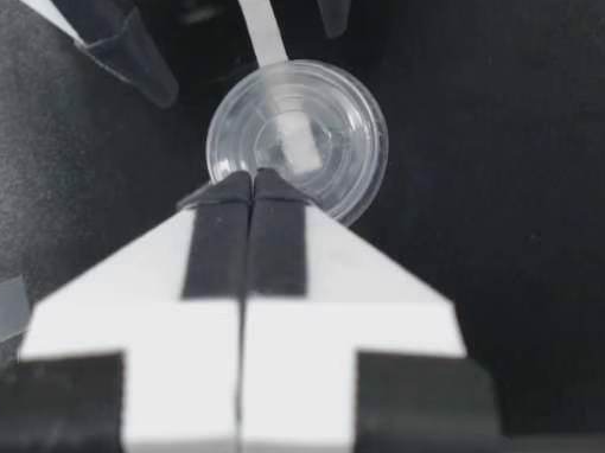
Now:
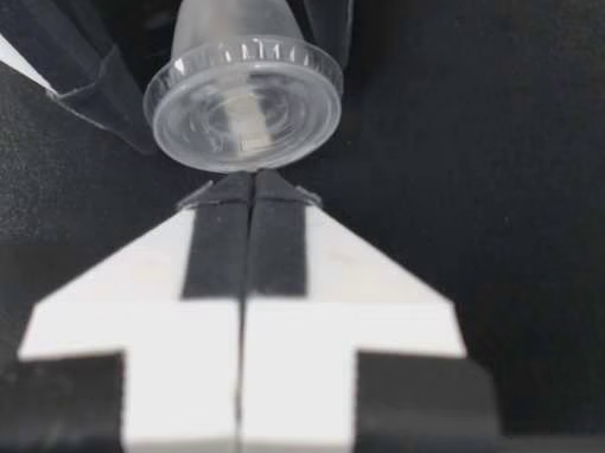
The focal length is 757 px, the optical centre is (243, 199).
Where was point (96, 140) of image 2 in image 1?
[159, 156]
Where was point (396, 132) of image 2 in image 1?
[433, 155]
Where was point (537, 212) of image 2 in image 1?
[560, 231]
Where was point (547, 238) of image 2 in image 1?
[569, 254]
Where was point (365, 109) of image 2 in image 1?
[406, 135]
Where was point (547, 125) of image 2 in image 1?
[570, 152]
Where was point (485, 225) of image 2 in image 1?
[513, 241]
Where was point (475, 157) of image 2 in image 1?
[504, 179]
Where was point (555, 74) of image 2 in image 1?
[578, 107]
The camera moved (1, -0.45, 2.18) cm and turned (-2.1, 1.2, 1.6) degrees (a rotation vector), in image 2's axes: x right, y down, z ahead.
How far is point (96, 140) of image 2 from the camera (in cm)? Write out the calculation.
In image 1: (159, 156)
Lens distortion: small
With the camera's turn undone = (159, 156) rotated by (2.1, -1.2, -1.6) degrees = (141, 131)
Shift in x = 141 - 96 = 45 px
Pixels from centre = 141 - 243 = -102 px
Depth = (focal length * move right - pixels from centre * move ahead) / shift = (757 * 1 - (-102) * 2.18) / 45 = (757 - (-222.36)) / 45 = 979.36 / 45 = 21.8 cm
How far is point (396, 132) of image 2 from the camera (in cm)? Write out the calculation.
In image 1: (433, 155)
Lens distortion: small
With the camera's turn undone = (433, 155) rotated by (2.1, -1.2, -1.6) degrees = (415, 122)
Shift in x = 415 - 396 = 19 px
Pixels from centre = 415 - 243 = 172 px
Depth = (focal length * move right - pixels from centre * move ahead) / shift = (757 * 1 - 172 * 2.18) / 19 = (757 - 374.96) / 19 = 382.04 / 19 = 20.1 cm
